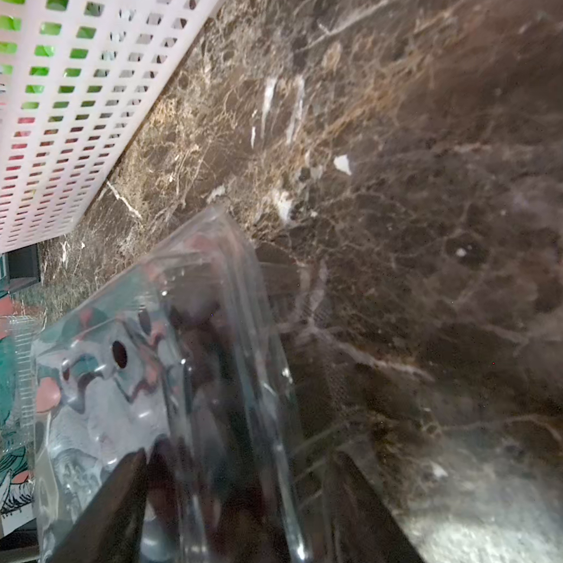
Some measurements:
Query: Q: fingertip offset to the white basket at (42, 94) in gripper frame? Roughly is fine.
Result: left 86 millimeters / up 77 millimeters / forward 115 millimeters
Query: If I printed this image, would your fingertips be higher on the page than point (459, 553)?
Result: yes
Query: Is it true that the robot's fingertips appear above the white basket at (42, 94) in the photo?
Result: no
